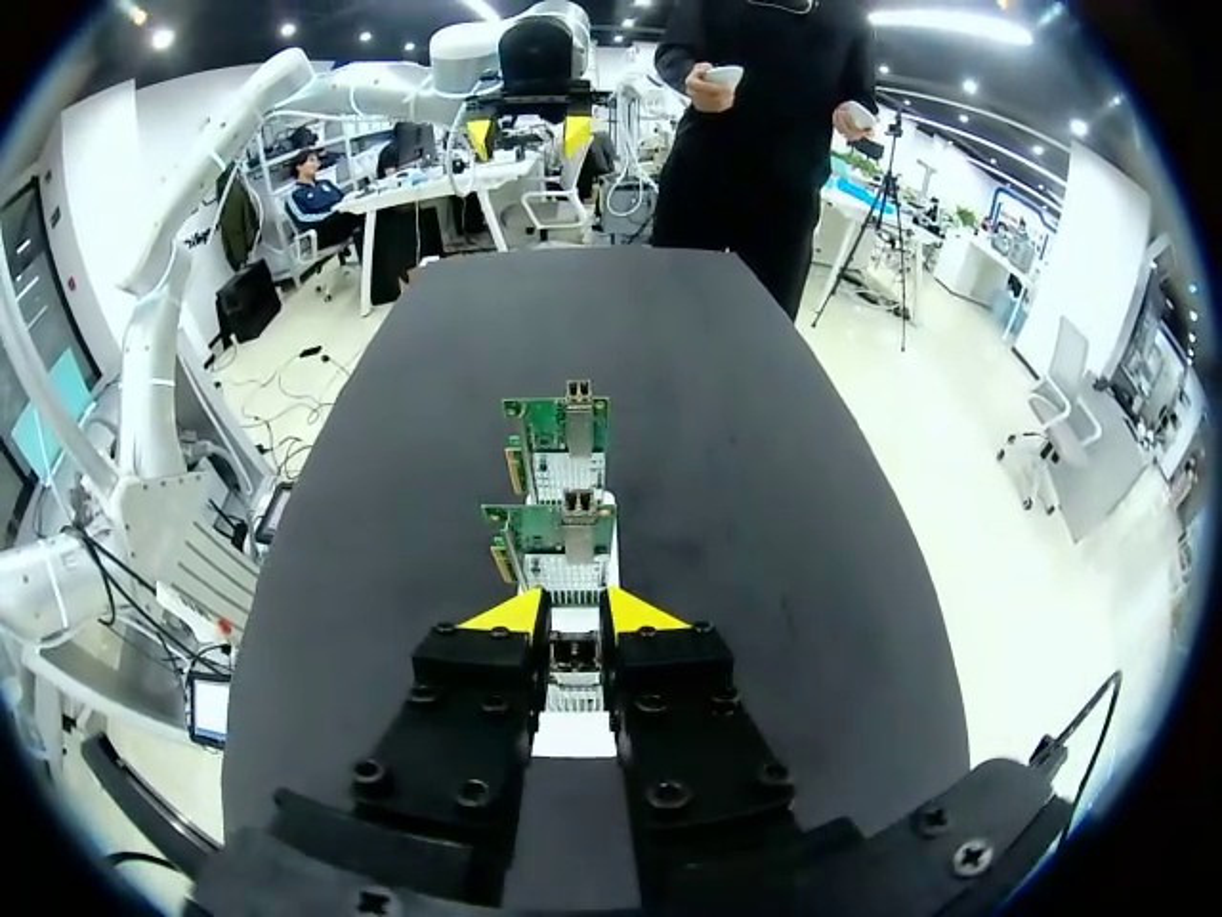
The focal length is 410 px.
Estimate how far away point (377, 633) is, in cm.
27.9
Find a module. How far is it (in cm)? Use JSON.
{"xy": [558, 447], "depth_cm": 26.4}
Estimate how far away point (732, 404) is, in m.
0.44
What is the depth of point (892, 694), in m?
0.21
